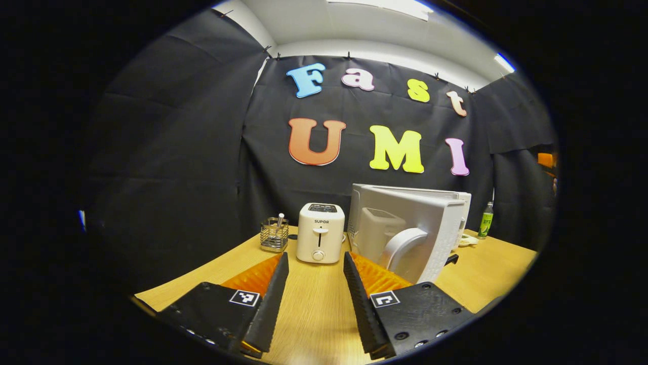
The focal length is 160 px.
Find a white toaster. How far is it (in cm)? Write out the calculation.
Pixel: (320, 234)
Edges: (298, 231), (343, 234)
Size in pixels = √((343 − 298)² + (234 − 231)²) = 45 px
Physical size ≈ 11.4 cm
Distance from the camera = focal length × physical size ÷ size in pixels = 160 × 11.4 ÷ 45 = 40.5 cm
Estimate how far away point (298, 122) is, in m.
0.823
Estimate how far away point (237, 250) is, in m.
0.383
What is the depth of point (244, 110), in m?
0.723
